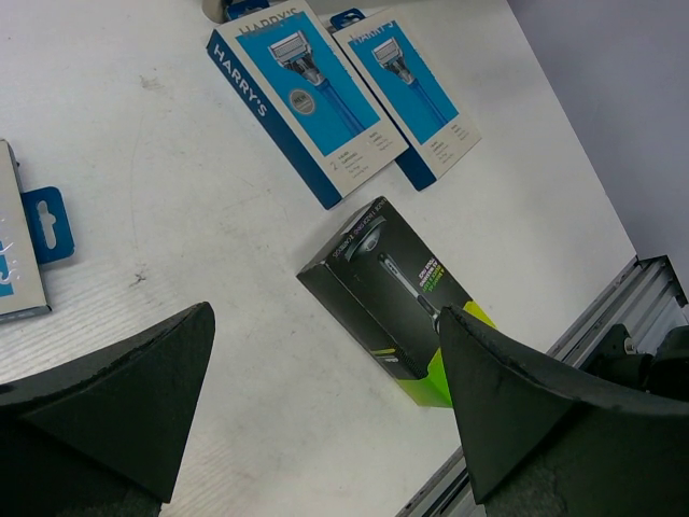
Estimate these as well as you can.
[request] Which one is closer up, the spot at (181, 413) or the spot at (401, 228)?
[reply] the spot at (181, 413)
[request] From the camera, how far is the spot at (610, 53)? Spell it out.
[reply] sixty-eight centimetres
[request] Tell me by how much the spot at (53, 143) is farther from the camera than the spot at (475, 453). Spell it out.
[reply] twenty centimetres
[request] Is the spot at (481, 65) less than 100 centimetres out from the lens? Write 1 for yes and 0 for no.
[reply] 1
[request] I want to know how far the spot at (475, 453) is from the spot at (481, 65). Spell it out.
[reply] sixty-three centimetres
